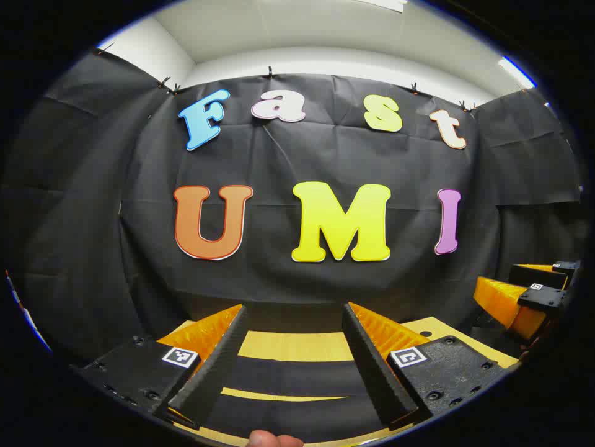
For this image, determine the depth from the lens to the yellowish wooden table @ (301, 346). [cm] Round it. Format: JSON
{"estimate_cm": 59}
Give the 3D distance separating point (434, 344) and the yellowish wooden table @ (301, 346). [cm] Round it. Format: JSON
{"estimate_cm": 68}
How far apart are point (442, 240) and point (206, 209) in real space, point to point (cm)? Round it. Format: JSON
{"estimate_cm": 93}
